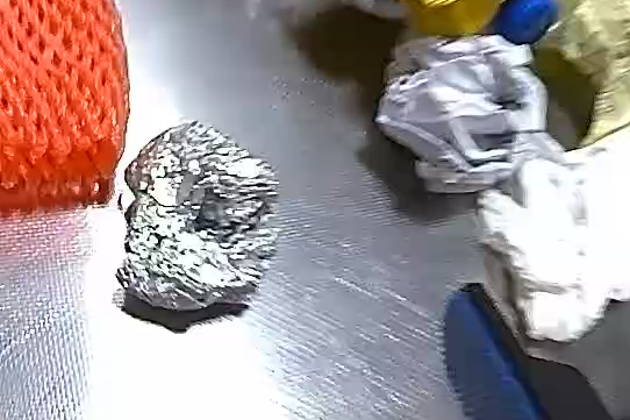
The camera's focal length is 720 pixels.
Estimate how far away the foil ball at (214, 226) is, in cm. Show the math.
Physical size ≈ 4.4 cm
Endpoints: (125, 220), (273, 230)
Size in pixels = √((273 - 125)² + (230 - 220)²) = 148 px
Distance = focal length · physical size / size in pixels = 720 · 4.4 / 148 = 21.4 cm
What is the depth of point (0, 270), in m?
0.211
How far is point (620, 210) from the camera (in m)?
0.236
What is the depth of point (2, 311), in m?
0.203
